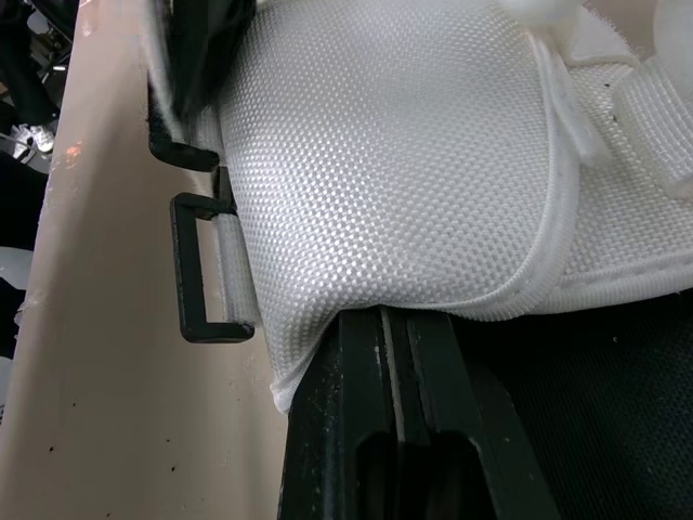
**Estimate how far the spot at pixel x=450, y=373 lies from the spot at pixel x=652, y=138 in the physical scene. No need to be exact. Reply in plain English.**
Just about 63 millimetres.

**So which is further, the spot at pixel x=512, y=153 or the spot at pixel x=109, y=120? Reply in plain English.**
The spot at pixel x=109, y=120 lies farther out.

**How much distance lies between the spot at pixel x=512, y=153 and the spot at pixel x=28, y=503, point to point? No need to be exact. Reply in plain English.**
roughly 172 millimetres

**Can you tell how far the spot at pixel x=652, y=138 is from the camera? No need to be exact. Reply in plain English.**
Approximately 81 millimetres.

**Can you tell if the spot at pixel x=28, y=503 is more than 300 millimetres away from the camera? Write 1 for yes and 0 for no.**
0

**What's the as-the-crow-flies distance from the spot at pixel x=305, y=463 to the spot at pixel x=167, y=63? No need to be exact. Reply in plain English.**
Looks like 88 millimetres.

